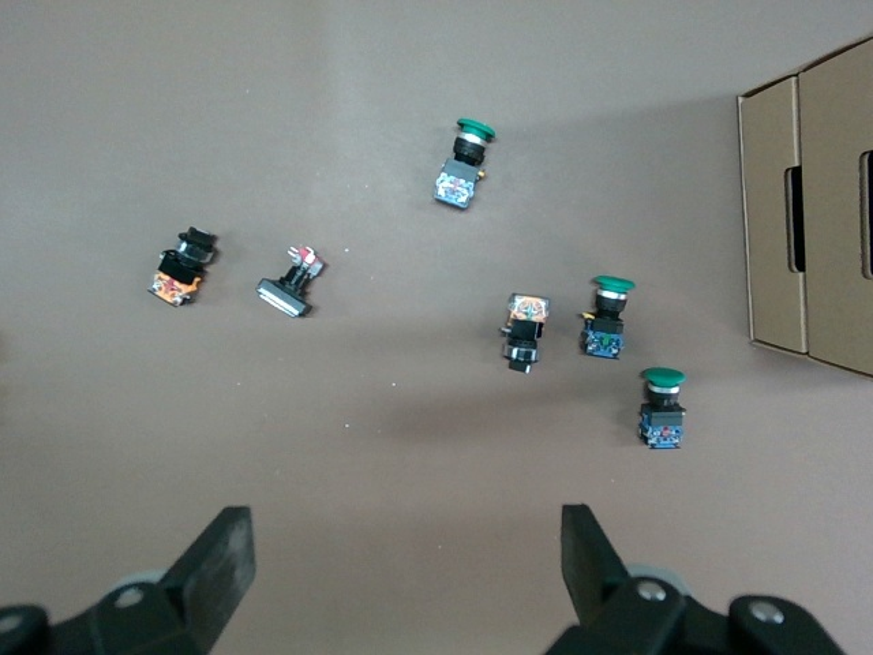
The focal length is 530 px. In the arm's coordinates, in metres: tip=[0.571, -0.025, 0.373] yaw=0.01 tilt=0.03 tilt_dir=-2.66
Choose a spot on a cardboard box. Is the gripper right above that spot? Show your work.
Cardboard box: at (812, 204)
Spot straight below the gripper: (435, 339)
Error right in the picture ≈ 0.308 m
Error up in the picture ≈ 0.122 m
Picture right, in the arm's axes = (cos(yaw), sin(yaw)) = (cos(0.01), sin(0.01)) = (1.000, 0.010)
Picture up, in the arm's axes = (-sin(yaw), cos(yaw)) = (-0.010, 1.000)
Move = error right × picture right + error up × picture up = 0.308 × (1.000, 0.010) + 0.122 × (-0.010, 1.000) = (0.307, 0.125) m
New position = tip + move = (0.571, -0.025) + (0.307, 0.125) = (0.878, 0.100) m
Distance to move = √(0.307² + 0.125²) = 0.331 m
Lined up (within 0.02 m)? 0.331 ≥ 0.02, so no
